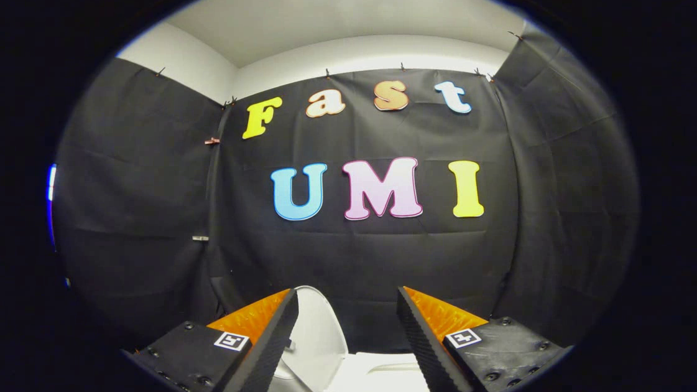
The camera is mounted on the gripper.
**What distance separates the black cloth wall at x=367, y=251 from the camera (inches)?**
35.6 inches

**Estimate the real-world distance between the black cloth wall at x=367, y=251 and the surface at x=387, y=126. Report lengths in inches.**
30.9 inches

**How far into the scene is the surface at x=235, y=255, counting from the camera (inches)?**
41.8 inches

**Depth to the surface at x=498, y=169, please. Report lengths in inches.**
35.4 inches

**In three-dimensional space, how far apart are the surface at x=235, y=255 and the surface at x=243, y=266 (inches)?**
3.7 inches

